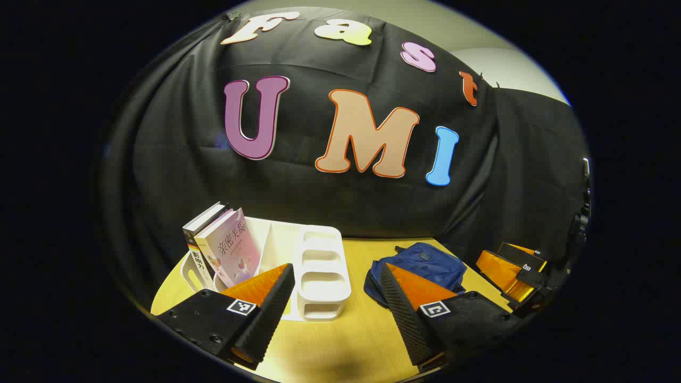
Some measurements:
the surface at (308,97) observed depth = 0.410 m
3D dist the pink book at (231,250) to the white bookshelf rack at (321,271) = 0.187 m
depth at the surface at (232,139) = 0.441 m
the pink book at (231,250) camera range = 0.273 m
